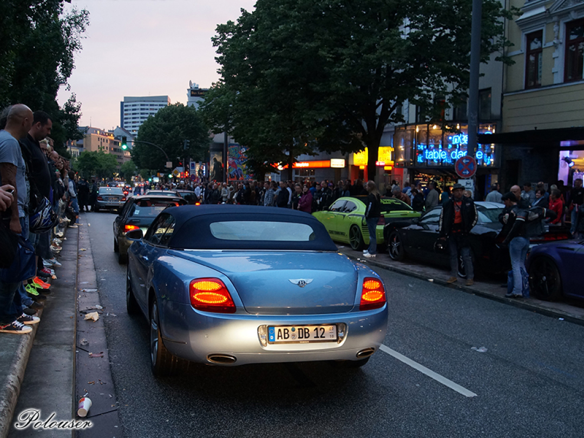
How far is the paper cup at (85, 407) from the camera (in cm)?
412.9
